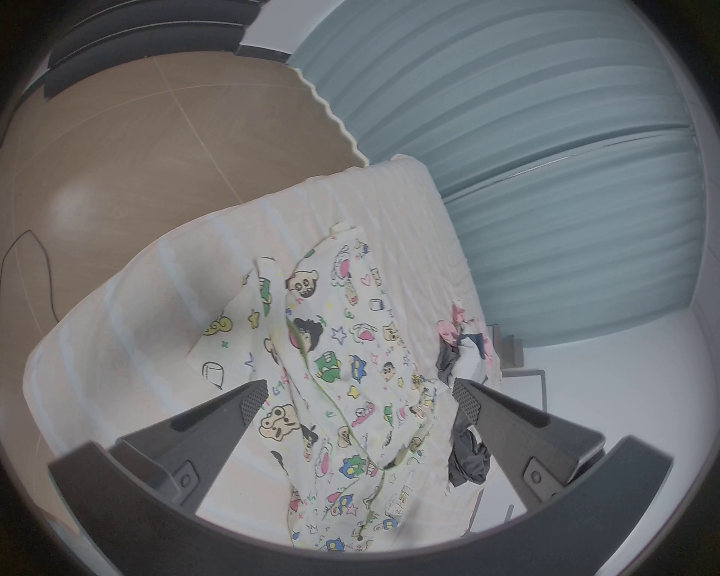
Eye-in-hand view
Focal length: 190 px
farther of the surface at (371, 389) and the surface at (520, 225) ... The surface at (520, 225)
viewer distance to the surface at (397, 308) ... 44 centimetres
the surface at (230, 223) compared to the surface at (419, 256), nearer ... The surface at (230, 223)
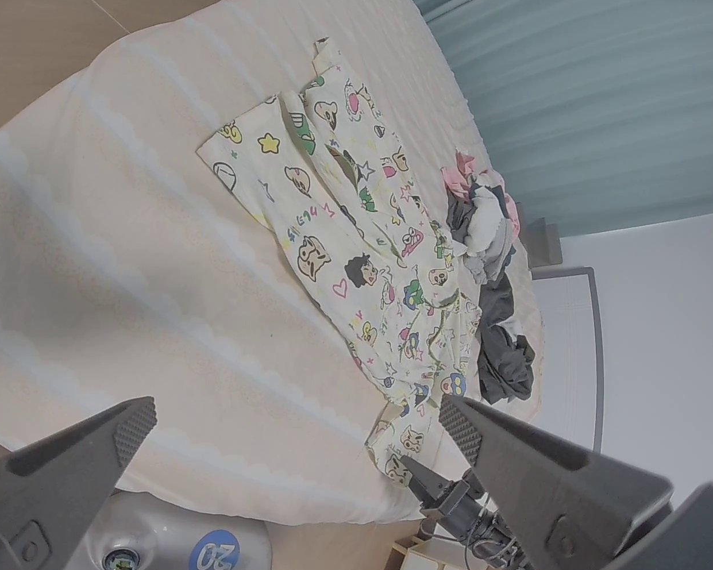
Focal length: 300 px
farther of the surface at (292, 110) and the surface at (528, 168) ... The surface at (528, 168)
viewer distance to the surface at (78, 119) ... 13 centimetres
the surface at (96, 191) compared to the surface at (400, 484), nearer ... The surface at (96, 191)
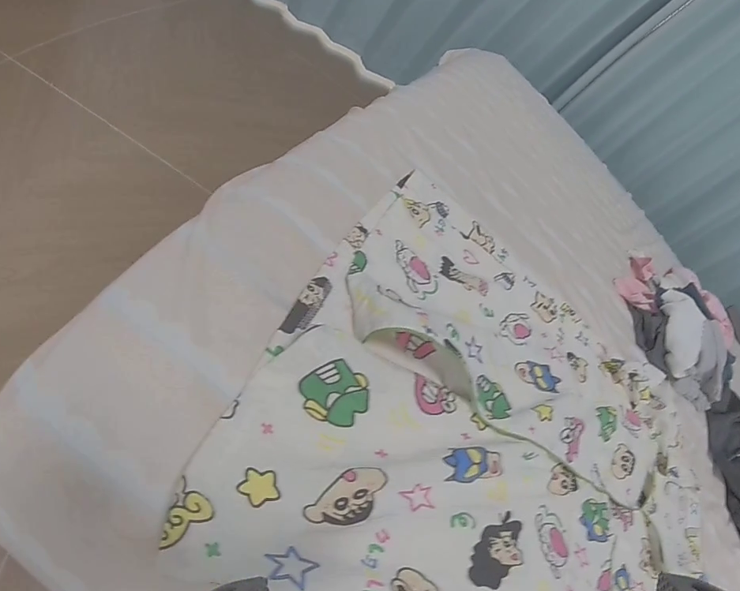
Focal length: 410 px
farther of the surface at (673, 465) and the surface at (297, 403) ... The surface at (673, 465)
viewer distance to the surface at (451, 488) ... 27 centimetres
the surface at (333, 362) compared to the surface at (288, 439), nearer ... The surface at (288, 439)
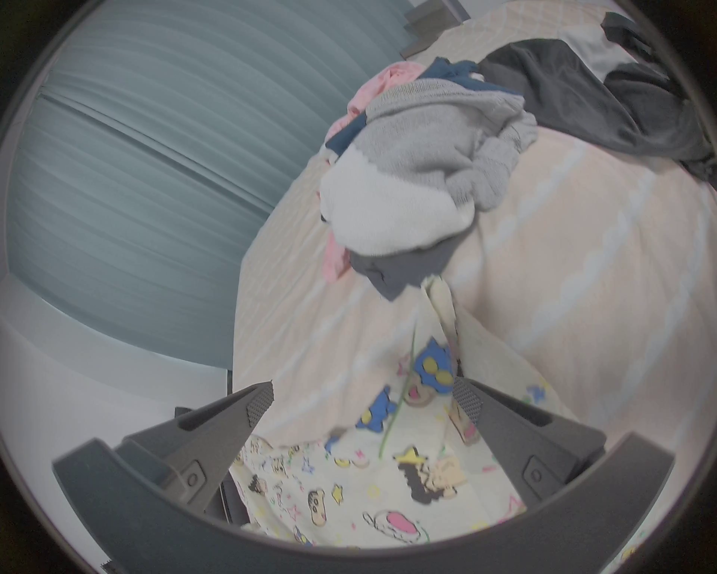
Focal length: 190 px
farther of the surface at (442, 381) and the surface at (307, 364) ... The surface at (307, 364)
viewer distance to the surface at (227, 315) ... 141 centimetres
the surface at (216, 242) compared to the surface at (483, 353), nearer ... The surface at (483, 353)
